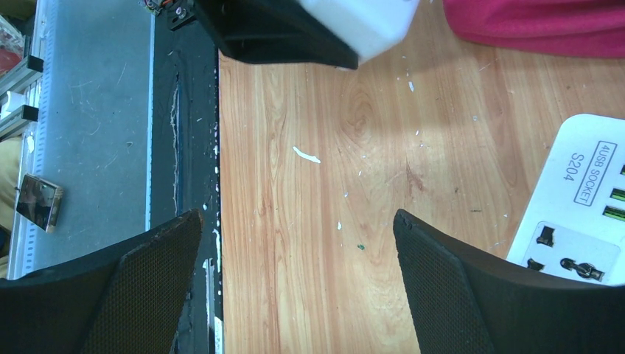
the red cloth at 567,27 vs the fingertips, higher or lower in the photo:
higher
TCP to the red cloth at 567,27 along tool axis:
9 centimetres
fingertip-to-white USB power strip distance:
14 centimetres
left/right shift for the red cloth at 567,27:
right by 15 centimetres
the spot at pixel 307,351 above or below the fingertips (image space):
below
